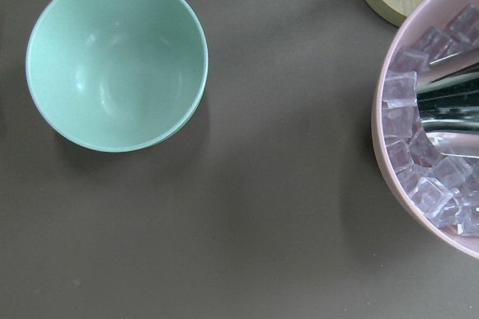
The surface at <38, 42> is 56 mm above the table.
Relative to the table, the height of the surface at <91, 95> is 17 mm.
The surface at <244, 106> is 0 mm above the table.
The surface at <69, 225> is 0 mm above the table.
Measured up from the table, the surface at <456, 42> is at 56 mm.
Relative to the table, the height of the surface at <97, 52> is 18 mm.
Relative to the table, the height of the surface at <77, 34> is 36 mm.
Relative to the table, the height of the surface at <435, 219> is 56 mm.
